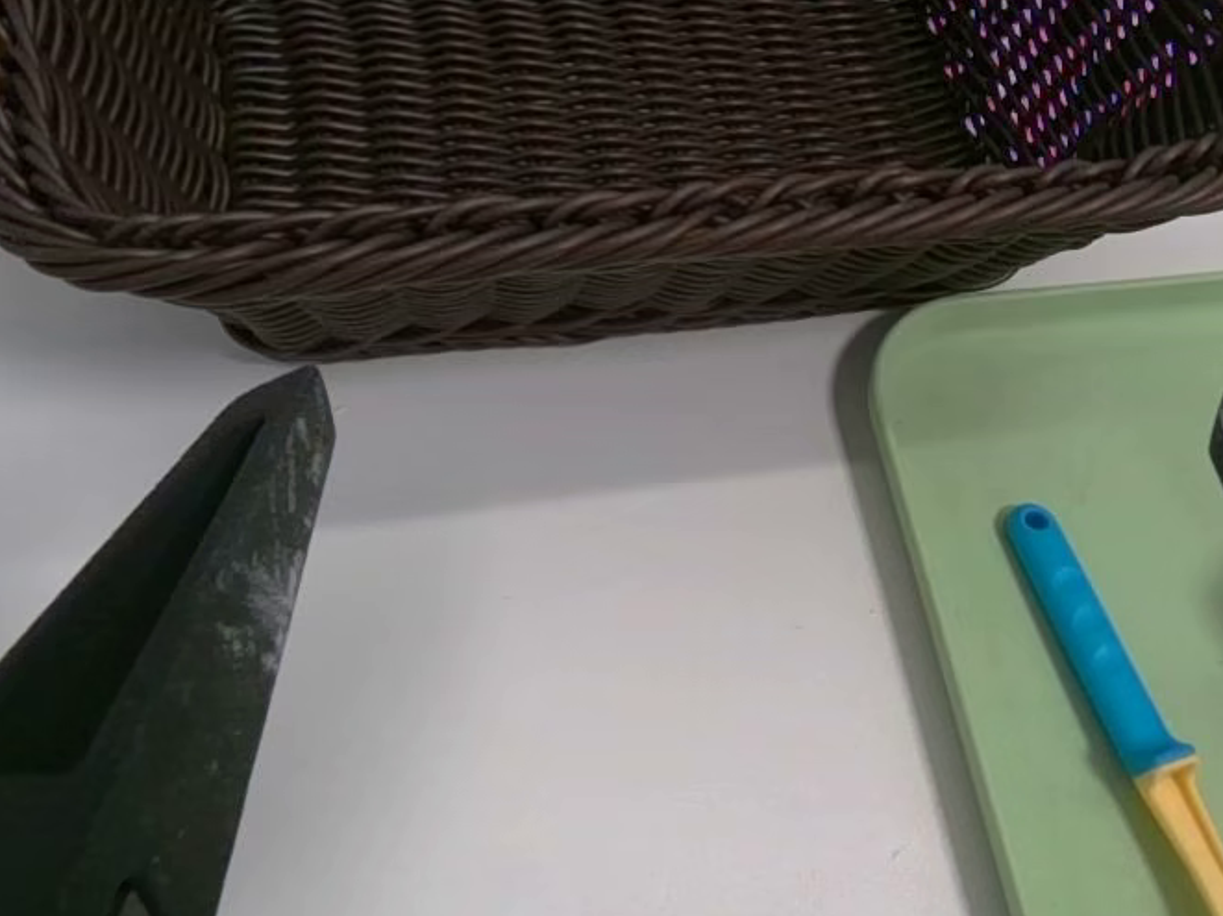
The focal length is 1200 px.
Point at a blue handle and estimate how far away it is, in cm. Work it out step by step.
Location: (1149, 750)
Edge pixels: (1010, 510), (1162, 764)
Size in the image = √((1162 − 1010)² + (764 − 510)²) = 296 px
Actual size ≈ 7.5 cm
Distance from the camera = focal length × actual size / size in the image = 1200 × 7.5 / 296 = 30.4 cm
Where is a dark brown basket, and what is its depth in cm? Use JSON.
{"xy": [467, 56], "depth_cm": 38.0}
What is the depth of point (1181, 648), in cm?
32.4
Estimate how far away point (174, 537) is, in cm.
9.4
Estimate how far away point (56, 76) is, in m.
0.257
